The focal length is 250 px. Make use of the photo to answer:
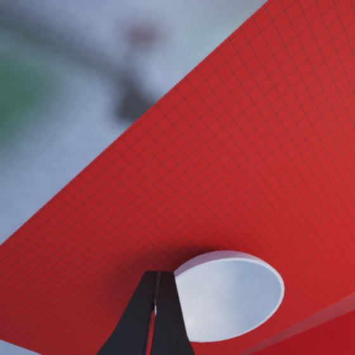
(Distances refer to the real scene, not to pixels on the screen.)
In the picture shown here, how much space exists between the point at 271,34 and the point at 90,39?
12.0 centimetres

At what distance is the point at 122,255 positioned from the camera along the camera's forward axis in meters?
0.248

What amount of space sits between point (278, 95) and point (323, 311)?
321 mm

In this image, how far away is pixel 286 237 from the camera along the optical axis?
264 millimetres

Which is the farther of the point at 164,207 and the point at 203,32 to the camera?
the point at 164,207

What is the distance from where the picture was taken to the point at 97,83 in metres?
0.169

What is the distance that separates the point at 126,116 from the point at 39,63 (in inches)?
2.52

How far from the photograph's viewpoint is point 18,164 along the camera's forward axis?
19.0 cm

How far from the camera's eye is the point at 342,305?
1.125 ft

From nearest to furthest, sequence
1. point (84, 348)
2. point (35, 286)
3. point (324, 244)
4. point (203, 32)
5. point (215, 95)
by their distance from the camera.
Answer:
point (203, 32)
point (215, 95)
point (35, 286)
point (324, 244)
point (84, 348)

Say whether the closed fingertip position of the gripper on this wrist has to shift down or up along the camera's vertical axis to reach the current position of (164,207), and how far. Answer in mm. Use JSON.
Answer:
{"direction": "up", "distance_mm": 21}

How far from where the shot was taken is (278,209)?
243mm

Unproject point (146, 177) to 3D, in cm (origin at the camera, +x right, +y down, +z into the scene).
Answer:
(-2.7, 0.0, 20.8)

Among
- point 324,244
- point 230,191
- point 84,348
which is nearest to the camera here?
point 230,191

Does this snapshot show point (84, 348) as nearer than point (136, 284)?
No

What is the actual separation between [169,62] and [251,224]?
6.67 inches

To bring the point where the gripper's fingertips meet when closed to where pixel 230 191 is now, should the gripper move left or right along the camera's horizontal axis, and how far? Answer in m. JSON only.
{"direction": "right", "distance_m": 0.058}

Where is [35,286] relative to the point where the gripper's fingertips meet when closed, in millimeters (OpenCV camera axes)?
(-138, 65, 132)

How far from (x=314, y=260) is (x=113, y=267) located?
22.9 centimetres

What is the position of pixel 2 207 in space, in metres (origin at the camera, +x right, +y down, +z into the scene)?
(-0.147, 0.025, 0.207)

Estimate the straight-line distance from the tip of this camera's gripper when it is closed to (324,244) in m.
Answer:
0.233

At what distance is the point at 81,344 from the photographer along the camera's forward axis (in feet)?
1.030

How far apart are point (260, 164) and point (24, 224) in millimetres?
214

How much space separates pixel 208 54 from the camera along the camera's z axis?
0.169 m

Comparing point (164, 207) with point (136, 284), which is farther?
point (136, 284)

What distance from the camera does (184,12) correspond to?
155mm

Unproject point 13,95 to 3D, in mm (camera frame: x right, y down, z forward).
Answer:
(-111, -56, 167)
